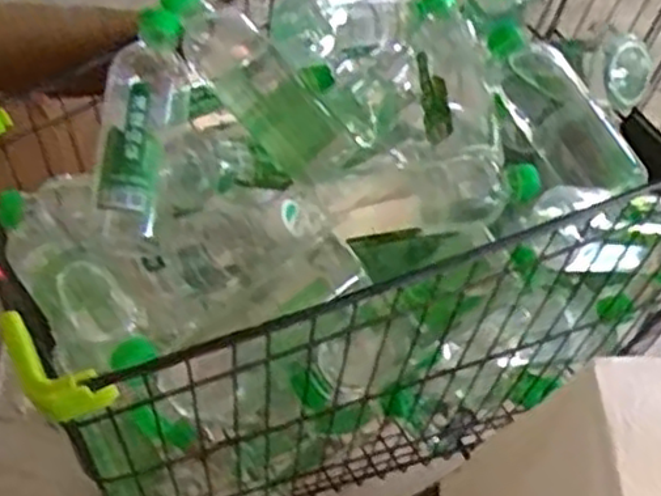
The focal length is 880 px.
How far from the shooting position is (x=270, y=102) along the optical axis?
0.787m

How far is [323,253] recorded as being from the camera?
68.2cm

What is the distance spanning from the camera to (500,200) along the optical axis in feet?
2.404

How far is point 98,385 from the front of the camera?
21.86 inches

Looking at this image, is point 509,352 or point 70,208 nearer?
point 509,352

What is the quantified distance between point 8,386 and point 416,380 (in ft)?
3.190

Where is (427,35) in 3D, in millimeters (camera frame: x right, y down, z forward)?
(95, -206, 865)

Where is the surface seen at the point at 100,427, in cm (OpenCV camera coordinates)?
(-17.0, 13.3, 65.5)

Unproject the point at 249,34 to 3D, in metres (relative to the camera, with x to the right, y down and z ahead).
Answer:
(-0.071, -0.188, 0.796)

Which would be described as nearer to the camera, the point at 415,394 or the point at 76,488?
the point at 415,394

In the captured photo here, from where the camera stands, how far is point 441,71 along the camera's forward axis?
0.840m

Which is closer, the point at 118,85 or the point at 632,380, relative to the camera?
the point at 632,380

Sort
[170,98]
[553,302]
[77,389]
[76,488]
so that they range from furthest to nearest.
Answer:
[76,488]
[170,98]
[553,302]
[77,389]

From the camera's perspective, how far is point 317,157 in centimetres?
77.9

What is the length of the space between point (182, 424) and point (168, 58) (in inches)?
11.58

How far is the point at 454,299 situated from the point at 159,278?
0.846 feet

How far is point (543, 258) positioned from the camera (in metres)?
0.634

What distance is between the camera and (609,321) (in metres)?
0.740

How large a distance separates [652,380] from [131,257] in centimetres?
41.9

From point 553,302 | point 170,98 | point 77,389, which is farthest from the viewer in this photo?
point 170,98

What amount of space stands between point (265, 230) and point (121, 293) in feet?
0.435

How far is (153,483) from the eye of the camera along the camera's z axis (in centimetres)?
69.6

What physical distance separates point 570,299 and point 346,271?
181mm
